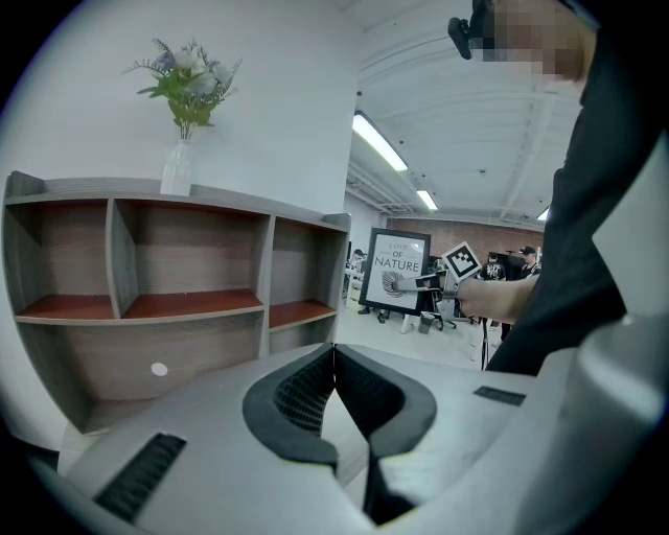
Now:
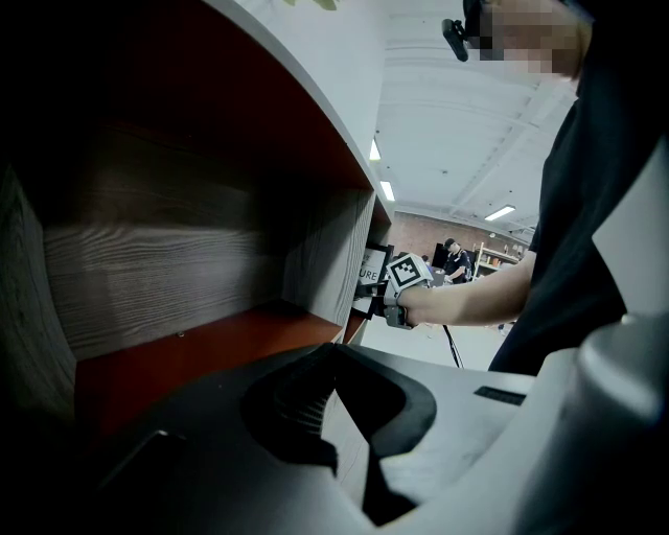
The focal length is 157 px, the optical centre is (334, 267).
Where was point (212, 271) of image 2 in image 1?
[202, 266]
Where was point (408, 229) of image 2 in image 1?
[457, 238]
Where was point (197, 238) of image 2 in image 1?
[194, 251]
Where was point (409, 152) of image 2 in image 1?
[438, 156]
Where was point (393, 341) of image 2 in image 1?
[428, 361]
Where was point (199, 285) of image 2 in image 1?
[196, 272]
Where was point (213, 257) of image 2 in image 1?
[203, 260]
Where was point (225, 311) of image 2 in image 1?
[209, 288]
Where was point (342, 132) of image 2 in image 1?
[214, 204]
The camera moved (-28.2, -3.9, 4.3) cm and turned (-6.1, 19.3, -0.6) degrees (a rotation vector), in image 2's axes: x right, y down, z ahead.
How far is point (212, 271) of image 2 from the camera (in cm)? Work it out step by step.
Same point in image 1: (202, 266)
Lens distortion: too large to triangulate
Depth: about 16.0 cm
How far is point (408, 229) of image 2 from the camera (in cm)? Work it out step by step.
Same point in image 1: (457, 238)
Lens distortion: too large to triangulate
Depth: about 476.1 cm
